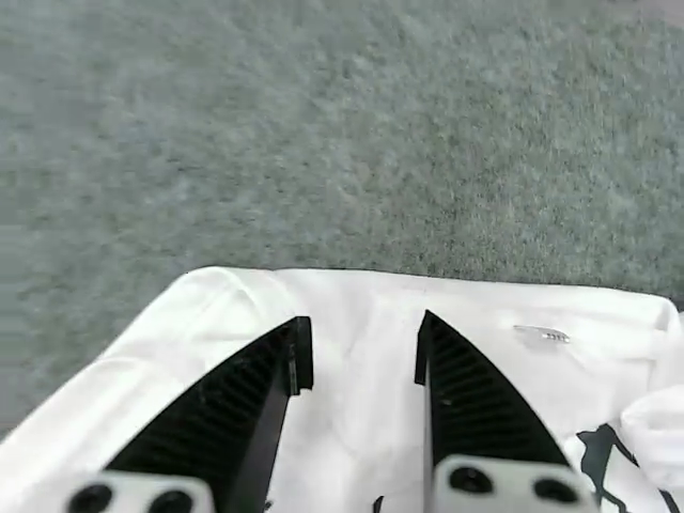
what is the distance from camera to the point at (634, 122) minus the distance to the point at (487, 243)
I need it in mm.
31 mm
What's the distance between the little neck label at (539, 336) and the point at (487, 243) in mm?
43 mm
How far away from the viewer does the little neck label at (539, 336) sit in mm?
167 mm
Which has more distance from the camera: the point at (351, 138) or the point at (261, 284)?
The point at (351, 138)
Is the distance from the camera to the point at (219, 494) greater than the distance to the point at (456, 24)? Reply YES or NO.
NO
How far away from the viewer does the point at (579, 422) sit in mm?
158 mm
